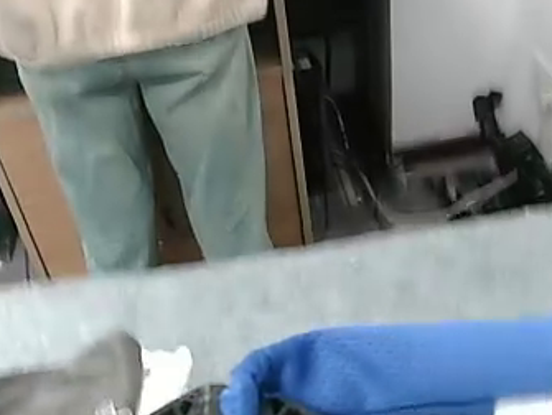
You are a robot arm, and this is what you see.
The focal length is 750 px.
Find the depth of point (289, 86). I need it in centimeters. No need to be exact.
131 cm
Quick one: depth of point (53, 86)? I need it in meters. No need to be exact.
1.07 m
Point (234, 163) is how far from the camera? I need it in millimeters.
1175 mm
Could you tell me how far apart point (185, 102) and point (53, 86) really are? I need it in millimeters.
185 mm
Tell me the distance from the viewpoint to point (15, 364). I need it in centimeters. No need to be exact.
57 cm
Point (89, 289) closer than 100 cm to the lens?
yes
